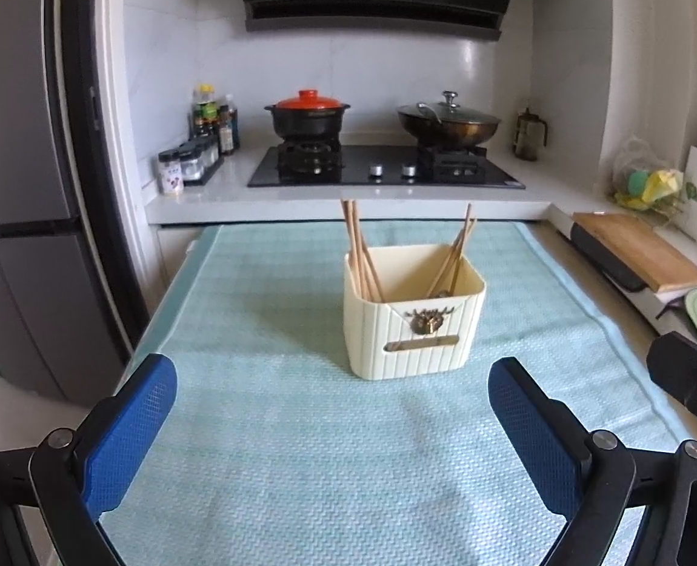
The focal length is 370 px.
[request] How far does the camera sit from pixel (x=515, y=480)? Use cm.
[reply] around 33.9 centimeters
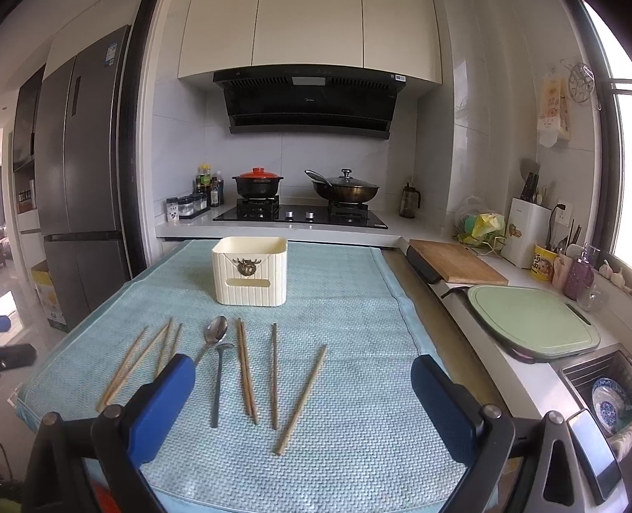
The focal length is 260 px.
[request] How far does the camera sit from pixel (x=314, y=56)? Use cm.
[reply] around 91.4 centimeters
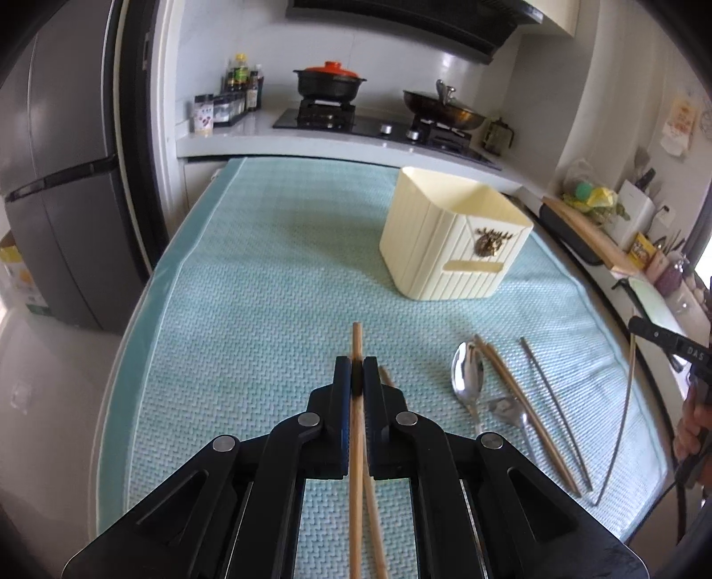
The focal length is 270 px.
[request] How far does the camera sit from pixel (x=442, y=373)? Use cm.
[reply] around 26.5 centimeters
